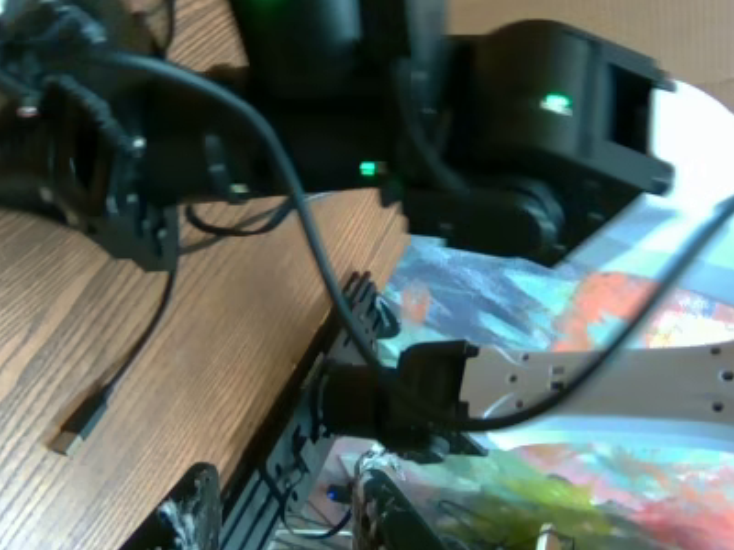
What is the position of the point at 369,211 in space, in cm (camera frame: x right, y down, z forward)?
(0.1, -7.1, 68.0)

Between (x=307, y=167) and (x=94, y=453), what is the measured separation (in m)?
0.236

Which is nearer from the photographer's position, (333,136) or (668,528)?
(333,136)

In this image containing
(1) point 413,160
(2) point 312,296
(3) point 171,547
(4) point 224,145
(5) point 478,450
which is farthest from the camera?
(2) point 312,296

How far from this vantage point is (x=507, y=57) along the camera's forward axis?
0.699 feet

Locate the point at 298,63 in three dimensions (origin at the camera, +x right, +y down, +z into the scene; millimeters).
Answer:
(-24, -71, 200)

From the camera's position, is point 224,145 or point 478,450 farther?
point 478,450

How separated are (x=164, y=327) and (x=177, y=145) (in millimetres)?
200

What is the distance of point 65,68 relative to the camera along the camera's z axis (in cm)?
19.4

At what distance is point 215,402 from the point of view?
0.445m

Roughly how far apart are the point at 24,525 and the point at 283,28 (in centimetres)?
29.3

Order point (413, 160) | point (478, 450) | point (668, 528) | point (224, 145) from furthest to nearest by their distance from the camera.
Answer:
point (668, 528) → point (478, 450) → point (224, 145) → point (413, 160)

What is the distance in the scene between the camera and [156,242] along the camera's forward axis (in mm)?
255

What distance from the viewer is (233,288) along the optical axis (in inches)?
18.45

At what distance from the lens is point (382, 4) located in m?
0.188

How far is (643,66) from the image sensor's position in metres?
0.232

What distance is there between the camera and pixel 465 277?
3.814 ft

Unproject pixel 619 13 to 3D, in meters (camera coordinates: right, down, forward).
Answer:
(0.314, -0.329, 0.793)

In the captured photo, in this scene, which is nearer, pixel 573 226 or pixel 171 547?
pixel 171 547

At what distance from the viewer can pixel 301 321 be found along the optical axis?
552 millimetres

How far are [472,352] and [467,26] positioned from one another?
1.920 ft

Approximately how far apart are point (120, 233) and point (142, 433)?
0.196m

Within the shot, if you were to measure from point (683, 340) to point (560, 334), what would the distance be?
0.639 feet
